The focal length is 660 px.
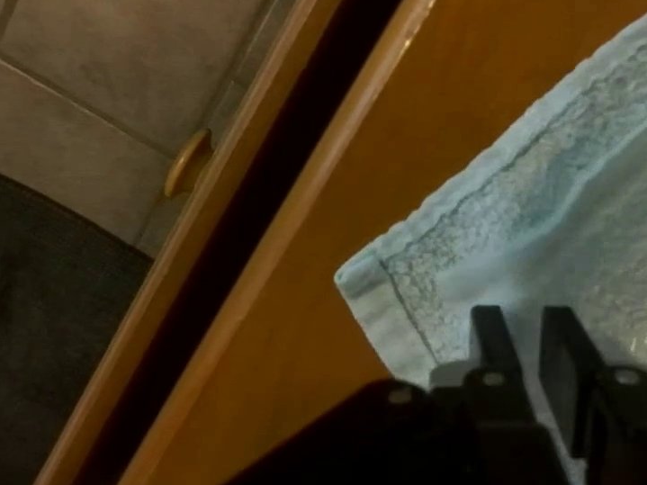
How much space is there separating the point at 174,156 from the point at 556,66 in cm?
99.1

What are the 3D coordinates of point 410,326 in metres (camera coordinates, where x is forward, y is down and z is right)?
(0.195, 0.025, 0.026)

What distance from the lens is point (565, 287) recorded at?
18.9cm

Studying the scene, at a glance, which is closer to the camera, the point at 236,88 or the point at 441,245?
the point at 441,245

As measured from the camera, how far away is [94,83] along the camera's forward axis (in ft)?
3.557

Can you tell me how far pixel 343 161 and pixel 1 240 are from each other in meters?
1.146

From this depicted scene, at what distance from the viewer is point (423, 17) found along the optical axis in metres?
0.178

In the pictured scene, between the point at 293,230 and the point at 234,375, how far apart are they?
5.1 centimetres

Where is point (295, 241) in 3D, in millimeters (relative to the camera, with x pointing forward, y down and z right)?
(198, 0, -8)

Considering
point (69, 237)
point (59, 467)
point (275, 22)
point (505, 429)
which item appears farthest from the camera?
point (69, 237)

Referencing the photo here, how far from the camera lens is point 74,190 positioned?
3.772 ft

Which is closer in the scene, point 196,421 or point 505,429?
point 505,429

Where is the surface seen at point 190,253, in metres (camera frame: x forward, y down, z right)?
(0.316, 0.005, -0.061)

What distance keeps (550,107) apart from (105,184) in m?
1.051

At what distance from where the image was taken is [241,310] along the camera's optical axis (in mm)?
206

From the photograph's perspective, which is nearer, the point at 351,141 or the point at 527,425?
the point at 527,425

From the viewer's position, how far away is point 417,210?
191 mm

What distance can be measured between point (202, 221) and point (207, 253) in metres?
0.015

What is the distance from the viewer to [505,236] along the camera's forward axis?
0.183 meters

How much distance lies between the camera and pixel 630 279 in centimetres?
18.7

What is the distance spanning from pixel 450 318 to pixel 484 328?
0.044 metres

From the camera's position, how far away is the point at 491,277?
0.613 ft

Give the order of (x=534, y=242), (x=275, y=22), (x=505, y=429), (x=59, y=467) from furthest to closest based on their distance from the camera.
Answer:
(x=275, y=22) → (x=59, y=467) → (x=534, y=242) → (x=505, y=429)
